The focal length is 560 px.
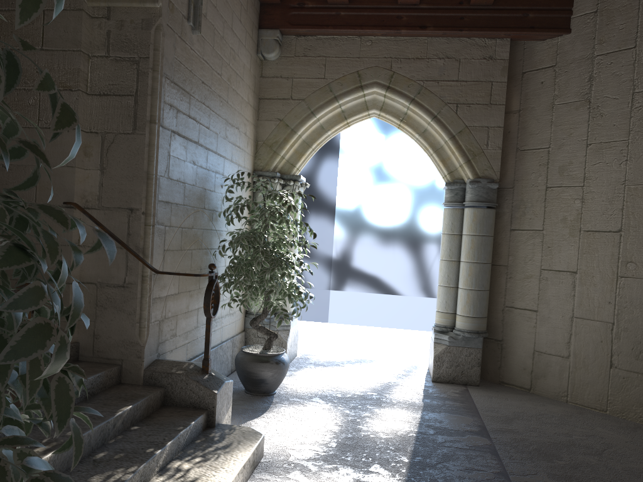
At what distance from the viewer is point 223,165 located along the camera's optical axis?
4.12 metres

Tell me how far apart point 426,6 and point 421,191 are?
2.40 metres

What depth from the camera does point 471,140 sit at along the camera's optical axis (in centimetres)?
471

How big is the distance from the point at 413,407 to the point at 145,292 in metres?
2.09

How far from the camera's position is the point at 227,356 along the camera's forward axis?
4.50 meters

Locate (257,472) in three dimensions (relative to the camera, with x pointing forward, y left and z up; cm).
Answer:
(271, 31, -100)

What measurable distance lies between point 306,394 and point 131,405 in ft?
5.68

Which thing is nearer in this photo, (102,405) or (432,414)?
(102,405)

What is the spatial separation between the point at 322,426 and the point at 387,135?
164 inches

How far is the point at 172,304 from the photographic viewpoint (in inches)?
132

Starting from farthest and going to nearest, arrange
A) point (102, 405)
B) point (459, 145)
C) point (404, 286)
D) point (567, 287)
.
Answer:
point (404, 286), point (459, 145), point (567, 287), point (102, 405)

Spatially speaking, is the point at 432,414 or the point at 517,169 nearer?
the point at 432,414

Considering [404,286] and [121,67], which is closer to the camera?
[121,67]

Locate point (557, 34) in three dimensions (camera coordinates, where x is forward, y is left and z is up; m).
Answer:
(4.50, -1.91, 1.88)

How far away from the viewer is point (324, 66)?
15.9 ft

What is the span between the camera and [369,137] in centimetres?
668

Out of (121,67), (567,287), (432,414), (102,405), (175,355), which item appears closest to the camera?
(102,405)

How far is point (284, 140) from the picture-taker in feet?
16.2

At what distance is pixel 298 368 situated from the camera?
5.00 m

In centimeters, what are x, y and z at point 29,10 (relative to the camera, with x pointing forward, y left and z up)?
(60, 32, 28)

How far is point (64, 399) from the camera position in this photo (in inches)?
28.9

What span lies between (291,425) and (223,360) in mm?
1155

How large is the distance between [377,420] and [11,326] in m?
2.94
